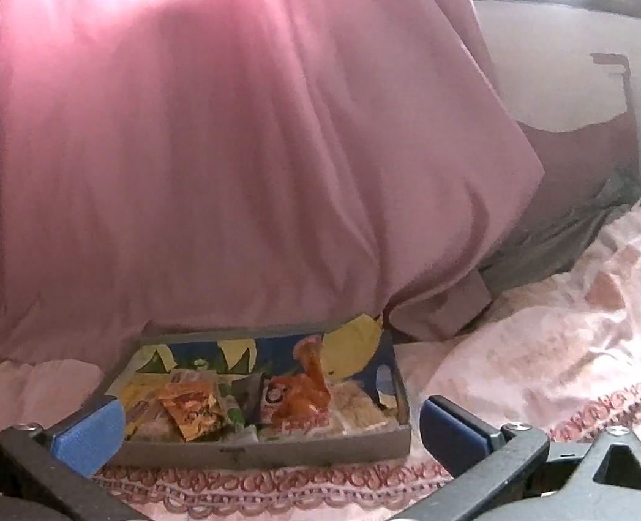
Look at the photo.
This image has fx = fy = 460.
depth of the pink floral blanket at (604,333)
(Unit: millimeters) Format: JSON
Answer:
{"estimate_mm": 444}
How far away does the shallow grey box at (267,457) sit from the point where this was shot? (Unit: millimeters) Format: JSON
Answer:
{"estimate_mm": 387}
What distance is the pink curtain at (176,143) from the camera at? (Unit: millimeters) Format: JSON
Answer:
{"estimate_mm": 699}
i need the depth for the surface at (201,328)
(Unit: millimeters) Format: JSON
Answer:
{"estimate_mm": 649}
How far away does the surface at (30,133) sit from the point where this was shot? (Unit: millimeters) Format: JSON
Answer:
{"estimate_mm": 627}
depth of the surface at (401,466)
(Unit: millimeters) Format: JSON
Answer:
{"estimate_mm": 385}
